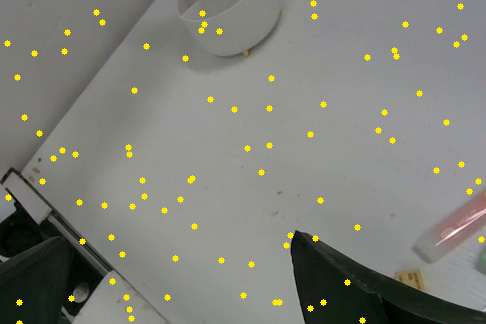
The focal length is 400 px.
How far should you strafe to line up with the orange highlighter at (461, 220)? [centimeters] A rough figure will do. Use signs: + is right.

26

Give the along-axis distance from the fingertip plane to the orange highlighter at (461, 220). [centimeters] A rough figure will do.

13

